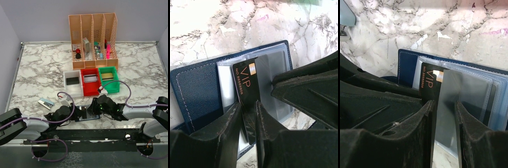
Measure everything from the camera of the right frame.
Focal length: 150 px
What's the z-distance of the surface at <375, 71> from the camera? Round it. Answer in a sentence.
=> That's 27 centimeters.
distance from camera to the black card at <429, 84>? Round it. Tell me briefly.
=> Roughly 17 centimeters from the viewpoint.
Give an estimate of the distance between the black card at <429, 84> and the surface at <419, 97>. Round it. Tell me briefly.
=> 2 centimeters
